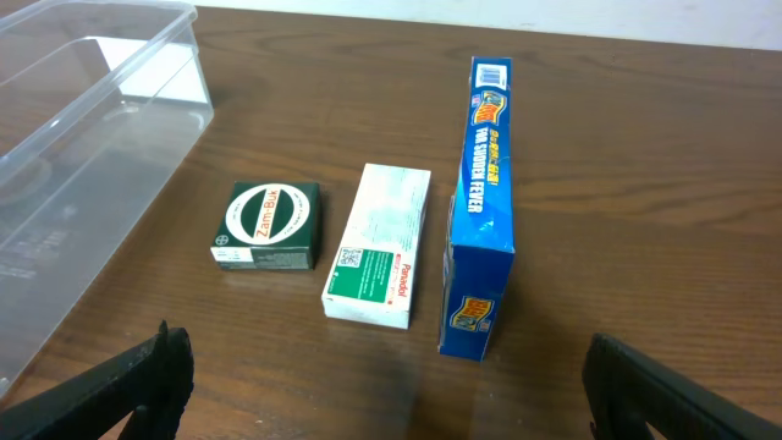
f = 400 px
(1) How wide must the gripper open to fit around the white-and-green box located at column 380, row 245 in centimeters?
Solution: It measures about 4.9 cm.
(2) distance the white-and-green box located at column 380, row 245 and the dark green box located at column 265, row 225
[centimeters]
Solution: About 7.7 cm apart.
